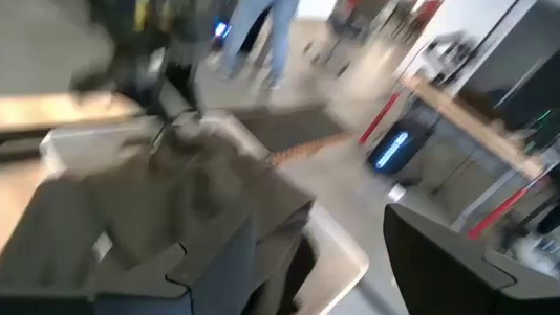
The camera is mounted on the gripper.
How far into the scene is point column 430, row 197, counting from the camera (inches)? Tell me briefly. In this image, the depth of point column 430, row 197 is roughly 108.7 in.
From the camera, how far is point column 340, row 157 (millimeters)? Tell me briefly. Point column 340, row 157 is at a depth of 2605 mm.
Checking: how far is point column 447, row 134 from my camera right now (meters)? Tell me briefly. Relative to the camera, point column 447, row 134 sits at a depth of 2.746 m.
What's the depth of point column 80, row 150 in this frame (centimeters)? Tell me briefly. The depth of point column 80, row 150 is 45.3 cm.
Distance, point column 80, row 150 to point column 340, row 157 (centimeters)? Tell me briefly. distance from point column 80, row 150 to point column 340, row 157 is roughly 227.3 cm
